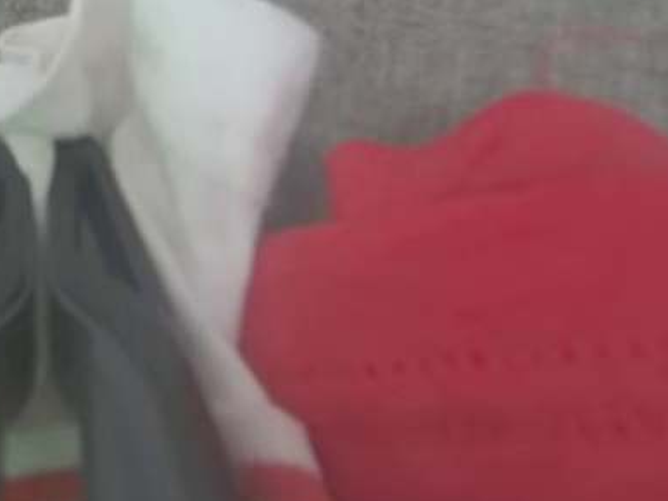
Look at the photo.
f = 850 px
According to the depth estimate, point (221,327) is 0.09 m from the camera.
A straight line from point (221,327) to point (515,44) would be 0.05 m long.
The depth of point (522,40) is 0.11 m.
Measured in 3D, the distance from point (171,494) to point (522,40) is 0.07 m.
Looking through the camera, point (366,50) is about 0.10 m away.
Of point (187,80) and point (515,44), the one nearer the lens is point (187,80).
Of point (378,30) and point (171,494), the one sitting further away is point (378,30).
